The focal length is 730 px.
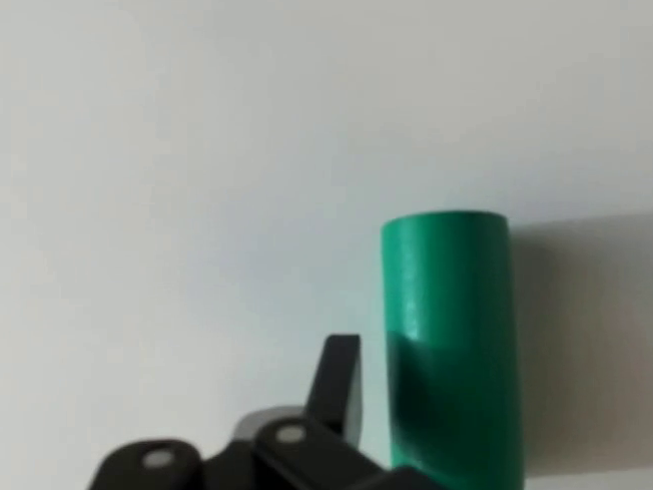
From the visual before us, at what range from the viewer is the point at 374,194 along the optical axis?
185 millimetres

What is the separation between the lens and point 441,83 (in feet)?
0.61

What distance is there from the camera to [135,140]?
199mm

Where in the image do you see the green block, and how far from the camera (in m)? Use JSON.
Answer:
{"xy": [446, 320], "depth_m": 0.149}

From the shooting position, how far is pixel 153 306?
7.55 inches

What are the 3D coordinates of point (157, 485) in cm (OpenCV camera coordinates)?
(-2.3, 3.4, 10.5)

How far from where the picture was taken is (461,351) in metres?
0.15

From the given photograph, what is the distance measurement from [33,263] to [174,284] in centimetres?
3.8

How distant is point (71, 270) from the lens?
7.78 inches

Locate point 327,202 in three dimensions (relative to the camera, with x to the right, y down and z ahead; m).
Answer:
(0.000, -0.010, 0.187)

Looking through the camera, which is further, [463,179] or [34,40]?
[34,40]

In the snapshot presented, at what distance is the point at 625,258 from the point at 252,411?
9.8cm

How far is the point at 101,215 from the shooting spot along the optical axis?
0.650ft

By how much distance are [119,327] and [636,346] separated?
0.13 m

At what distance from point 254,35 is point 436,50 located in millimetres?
47

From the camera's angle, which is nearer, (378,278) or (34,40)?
(378,278)

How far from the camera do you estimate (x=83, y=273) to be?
19.7 centimetres

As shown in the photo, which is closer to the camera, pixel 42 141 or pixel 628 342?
pixel 628 342
